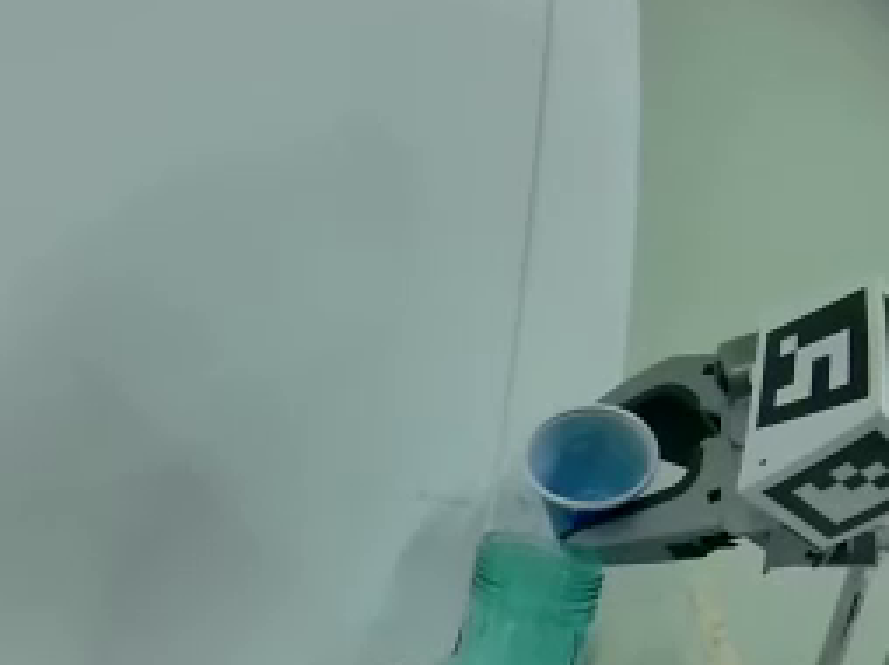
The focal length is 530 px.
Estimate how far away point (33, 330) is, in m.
0.31
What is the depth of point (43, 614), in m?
0.31
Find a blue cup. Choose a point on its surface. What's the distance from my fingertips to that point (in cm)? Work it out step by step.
Where the fingertips would meet: pixel (428, 654), depth ≈ 11.0 cm
Blue cup: pixel (589, 456), depth ≈ 31.1 cm
Ahead = object depth − fingertip depth = 31.1 − 11.0 = 20.1 cm
Right of the fingertips ≈ 11.3 cm
Down from the fingertips ≈ -2.6 cm
Distance = √(ahead² + right² + down²) = √(20.1² + 11.3² + (-2.6)²) = 23.2 cm
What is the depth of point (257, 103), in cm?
34.7
